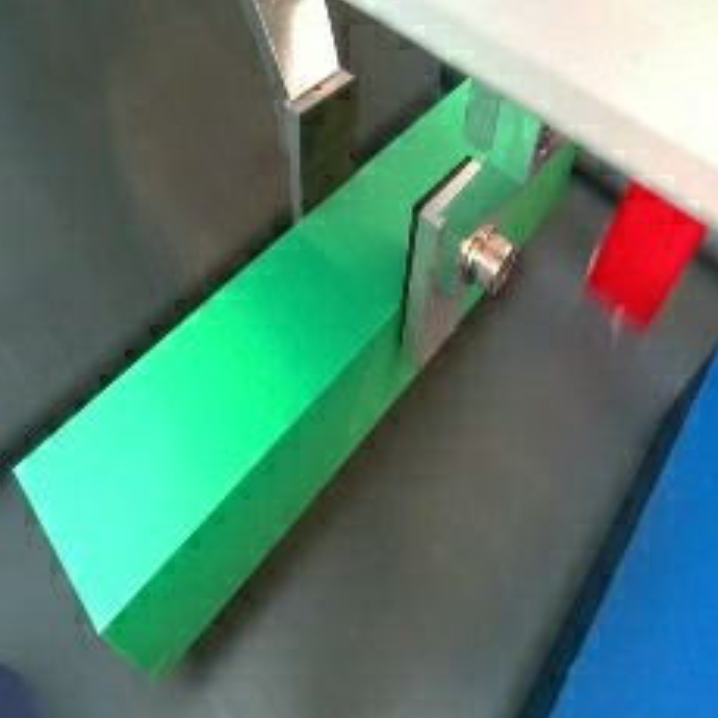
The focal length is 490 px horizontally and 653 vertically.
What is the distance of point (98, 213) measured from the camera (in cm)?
18.6

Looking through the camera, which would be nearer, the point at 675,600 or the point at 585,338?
the point at 675,600

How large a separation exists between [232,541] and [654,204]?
184 millimetres

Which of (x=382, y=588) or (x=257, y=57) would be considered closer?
(x=382, y=588)

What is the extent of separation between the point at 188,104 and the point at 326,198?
0.078m

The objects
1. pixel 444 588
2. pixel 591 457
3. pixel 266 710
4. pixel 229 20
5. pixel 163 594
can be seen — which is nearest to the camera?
pixel 163 594

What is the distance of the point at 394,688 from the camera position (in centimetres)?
15.0

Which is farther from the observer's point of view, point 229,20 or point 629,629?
point 229,20

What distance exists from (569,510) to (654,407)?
0.057 meters

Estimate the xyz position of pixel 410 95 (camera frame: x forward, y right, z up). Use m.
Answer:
(0.286, 0.030, 0.114)

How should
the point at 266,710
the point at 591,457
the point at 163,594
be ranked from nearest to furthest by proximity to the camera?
1. the point at 163,594
2. the point at 266,710
3. the point at 591,457

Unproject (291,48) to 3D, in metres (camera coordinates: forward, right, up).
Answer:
(0.144, -0.020, 0.068)

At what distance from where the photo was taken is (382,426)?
19.4 cm

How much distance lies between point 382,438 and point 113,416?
0.325 feet

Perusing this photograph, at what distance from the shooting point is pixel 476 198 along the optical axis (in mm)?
129

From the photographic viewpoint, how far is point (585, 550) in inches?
6.89

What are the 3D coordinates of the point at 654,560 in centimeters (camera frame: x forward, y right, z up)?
(13.6, 8.1, -4.2)

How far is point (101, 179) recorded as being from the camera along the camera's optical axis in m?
0.186

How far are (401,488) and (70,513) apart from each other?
0.109m

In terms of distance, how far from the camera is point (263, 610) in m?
0.159

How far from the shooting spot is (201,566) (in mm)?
125

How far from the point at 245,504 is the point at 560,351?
0.493 feet

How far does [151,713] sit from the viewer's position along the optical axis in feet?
0.467
